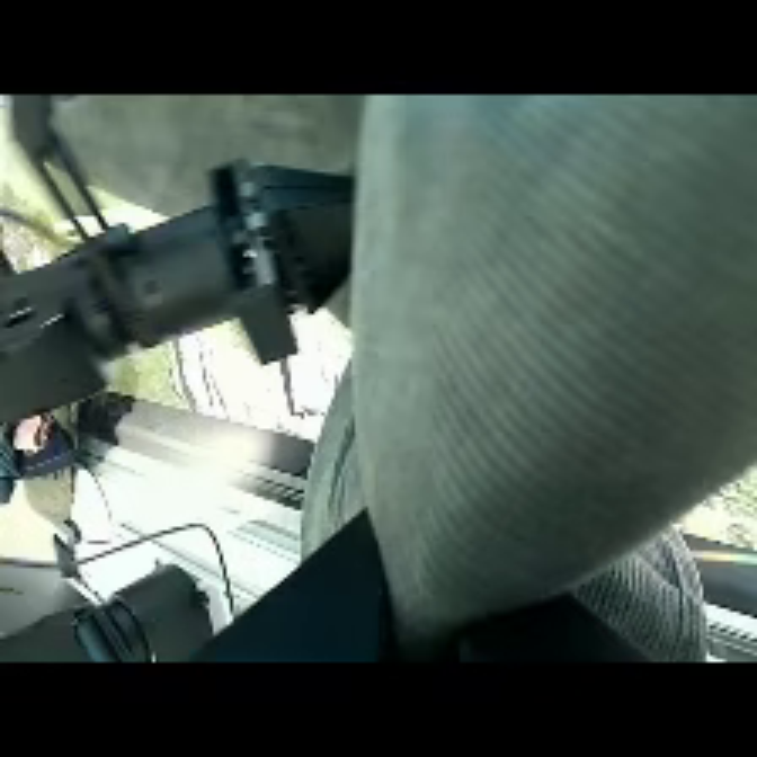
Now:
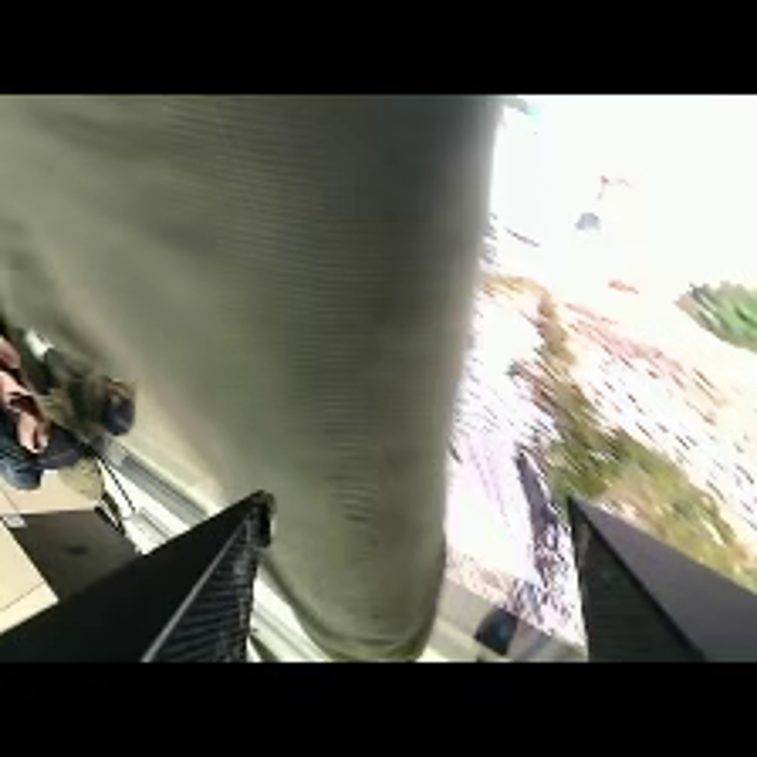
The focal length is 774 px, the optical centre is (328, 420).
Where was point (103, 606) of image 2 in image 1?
on the gripper
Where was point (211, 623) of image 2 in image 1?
on the gripper
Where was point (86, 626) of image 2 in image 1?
on the gripper
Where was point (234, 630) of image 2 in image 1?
on the gripper
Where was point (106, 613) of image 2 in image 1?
on the gripper
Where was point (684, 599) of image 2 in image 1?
on the gripper
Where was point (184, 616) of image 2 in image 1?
on the gripper
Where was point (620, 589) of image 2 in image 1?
on the gripper
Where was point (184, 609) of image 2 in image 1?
on the gripper
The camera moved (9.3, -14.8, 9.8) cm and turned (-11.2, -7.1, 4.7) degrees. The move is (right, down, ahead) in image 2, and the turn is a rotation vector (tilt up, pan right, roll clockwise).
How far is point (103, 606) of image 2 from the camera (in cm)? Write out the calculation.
In image 1: it moves with the camera, so can't triangulate
Depth ≈ 11.3 cm
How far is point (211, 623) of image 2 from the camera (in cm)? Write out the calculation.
In image 1: it moves with the camera, so can't triangulate
Depth ≈ 13.4 cm
